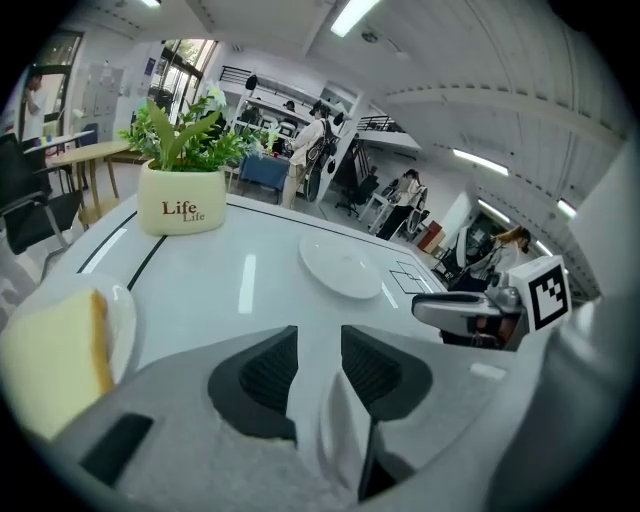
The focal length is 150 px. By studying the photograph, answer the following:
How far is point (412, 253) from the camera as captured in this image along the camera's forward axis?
0.527 m

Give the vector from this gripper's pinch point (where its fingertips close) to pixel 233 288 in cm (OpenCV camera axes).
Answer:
(-9.5, -1.6, 2.9)

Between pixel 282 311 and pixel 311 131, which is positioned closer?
pixel 282 311

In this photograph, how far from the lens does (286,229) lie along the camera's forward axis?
0.887ft

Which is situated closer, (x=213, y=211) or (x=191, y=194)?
(x=191, y=194)

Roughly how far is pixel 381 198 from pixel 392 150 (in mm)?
3797

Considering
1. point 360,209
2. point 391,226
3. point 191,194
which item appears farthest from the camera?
point 360,209

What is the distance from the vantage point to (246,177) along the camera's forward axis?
1.748 m

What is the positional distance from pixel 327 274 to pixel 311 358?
0.117 metres

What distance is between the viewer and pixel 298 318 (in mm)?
146

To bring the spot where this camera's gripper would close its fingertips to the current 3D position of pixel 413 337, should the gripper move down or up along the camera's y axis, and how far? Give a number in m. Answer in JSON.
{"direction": "down", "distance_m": 0.075}

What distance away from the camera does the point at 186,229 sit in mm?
150

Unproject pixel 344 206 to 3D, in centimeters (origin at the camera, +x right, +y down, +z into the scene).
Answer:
(65.1, -117.8, 380.1)

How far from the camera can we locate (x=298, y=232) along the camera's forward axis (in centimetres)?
28.0

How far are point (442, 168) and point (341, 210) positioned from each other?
3.902m

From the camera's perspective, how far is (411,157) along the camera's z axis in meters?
4.520

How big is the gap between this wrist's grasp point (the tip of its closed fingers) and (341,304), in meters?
0.079

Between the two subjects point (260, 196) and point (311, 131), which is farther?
point (260, 196)

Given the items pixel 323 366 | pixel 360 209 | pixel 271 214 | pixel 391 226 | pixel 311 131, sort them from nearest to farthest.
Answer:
1. pixel 323 366
2. pixel 271 214
3. pixel 311 131
4. pixel 391 226
5. pixel 360 209

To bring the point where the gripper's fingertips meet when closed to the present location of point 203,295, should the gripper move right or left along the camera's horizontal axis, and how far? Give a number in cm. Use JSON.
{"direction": "left", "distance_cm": 11.6}

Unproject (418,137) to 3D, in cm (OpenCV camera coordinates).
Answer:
(267.5, -309.3, 306.0)

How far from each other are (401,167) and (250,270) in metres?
6.498

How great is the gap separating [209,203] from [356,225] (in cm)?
325.6

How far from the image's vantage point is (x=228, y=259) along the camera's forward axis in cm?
16.3

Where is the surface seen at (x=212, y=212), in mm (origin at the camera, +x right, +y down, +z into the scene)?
(-140, -52, 171)

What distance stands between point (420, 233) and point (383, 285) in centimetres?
526.8

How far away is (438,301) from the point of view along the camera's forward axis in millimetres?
156
